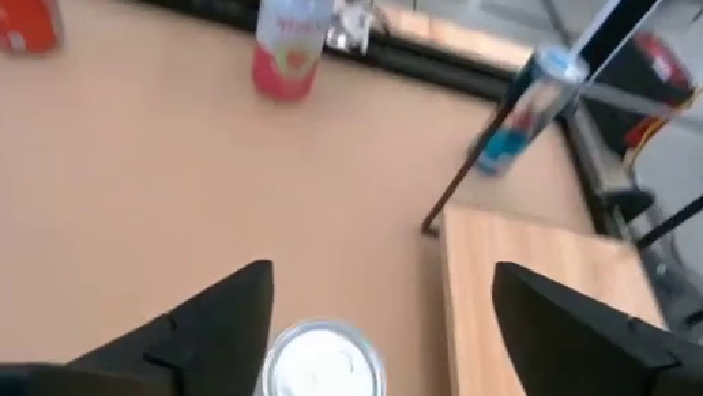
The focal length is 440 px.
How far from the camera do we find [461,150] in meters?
0.512

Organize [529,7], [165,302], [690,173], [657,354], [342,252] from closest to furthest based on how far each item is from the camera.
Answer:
[657,354] < [165,302] < [342,252] < [690,173] < [529,7]

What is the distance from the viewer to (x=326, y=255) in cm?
36.8

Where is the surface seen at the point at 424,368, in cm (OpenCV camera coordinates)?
(5.4, 12.7, 32.6)

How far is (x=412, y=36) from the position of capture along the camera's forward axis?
0.608m

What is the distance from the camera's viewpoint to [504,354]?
308 millimetres

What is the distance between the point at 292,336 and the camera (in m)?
0.202

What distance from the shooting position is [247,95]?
1.538 ft

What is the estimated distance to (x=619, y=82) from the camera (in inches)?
82.82

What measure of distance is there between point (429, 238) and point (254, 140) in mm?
194

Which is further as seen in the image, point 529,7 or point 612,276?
point 529,7

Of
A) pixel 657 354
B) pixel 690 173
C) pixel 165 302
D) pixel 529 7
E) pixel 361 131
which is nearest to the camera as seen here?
pixel 657 354

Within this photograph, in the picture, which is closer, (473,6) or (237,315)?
(237,315)

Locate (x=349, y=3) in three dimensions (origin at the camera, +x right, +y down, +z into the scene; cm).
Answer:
(-0.3, -25.3, 57.5)

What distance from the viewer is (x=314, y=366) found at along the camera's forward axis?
19.5 centimetres

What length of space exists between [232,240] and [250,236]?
1.5 cm

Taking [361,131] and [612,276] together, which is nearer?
[612,276]

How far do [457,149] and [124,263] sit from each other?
1.189 ft

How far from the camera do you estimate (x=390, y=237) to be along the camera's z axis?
403mm

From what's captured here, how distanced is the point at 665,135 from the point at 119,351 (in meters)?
2.902

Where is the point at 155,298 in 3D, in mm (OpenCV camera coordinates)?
(-136, 70, 301)

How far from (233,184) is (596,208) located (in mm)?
400

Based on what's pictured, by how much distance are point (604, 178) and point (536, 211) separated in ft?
0.372
